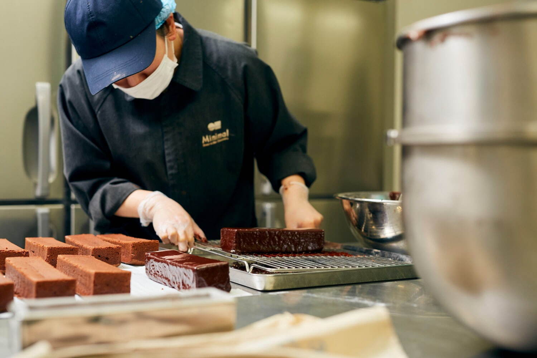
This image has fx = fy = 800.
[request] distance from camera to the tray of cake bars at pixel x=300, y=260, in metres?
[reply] The camera is 1.316 m from the tray of cake bars at pixel x=300, y=260.
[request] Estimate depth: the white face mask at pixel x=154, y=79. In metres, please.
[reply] Estimated at 1.603 m.
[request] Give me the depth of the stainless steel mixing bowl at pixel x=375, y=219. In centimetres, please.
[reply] Approximately 139.8 cm.
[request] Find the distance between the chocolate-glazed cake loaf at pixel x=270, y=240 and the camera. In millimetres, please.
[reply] Its depth is about 1389 mm.
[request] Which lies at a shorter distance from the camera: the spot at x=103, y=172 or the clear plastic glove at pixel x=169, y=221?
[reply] The clear plastic glove at pixel x=169, y=221 is nearer the lens.
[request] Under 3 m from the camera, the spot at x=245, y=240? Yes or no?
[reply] Yes.
